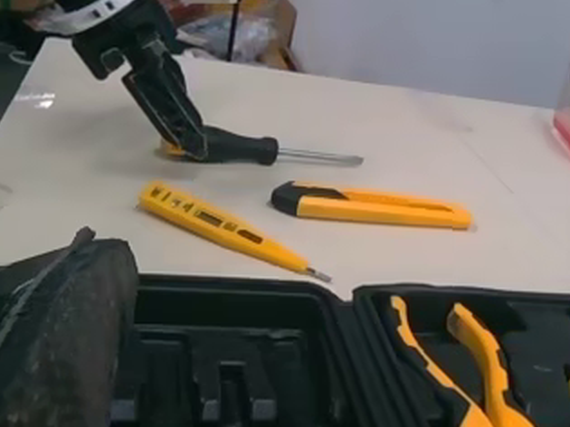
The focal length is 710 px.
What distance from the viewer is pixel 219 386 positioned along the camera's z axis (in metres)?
0.29

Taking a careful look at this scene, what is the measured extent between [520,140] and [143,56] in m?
0.42

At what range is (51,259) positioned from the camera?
83mm

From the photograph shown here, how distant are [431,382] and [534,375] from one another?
0.187 ft

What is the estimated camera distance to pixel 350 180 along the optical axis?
558mm

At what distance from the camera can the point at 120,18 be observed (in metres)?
0.44

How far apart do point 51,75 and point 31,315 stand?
0.60 m

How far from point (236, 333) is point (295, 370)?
37mm

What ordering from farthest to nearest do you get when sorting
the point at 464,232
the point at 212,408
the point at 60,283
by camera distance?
the point at 464,232 → the point at 212,408 → the point at 60,283

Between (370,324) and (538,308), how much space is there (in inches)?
4.34

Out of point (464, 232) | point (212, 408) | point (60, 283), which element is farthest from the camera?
point (464, 232)

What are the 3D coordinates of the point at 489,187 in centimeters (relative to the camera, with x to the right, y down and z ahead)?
(17.2, -2.3, 60.0)

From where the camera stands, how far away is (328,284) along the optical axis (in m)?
0.42

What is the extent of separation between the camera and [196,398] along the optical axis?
284mm

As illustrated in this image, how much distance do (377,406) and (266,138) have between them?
0.982 ft

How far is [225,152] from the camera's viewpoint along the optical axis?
20.65 inches

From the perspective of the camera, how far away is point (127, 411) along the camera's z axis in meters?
0.27

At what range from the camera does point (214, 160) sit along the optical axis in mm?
524

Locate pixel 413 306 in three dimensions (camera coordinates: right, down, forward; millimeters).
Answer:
(64, 46, 363)

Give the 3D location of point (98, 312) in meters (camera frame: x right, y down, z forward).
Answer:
(-0.021, 0.011, 0.085)

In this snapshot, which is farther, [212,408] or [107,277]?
[212,408]

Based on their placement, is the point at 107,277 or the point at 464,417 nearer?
the point at 107,277
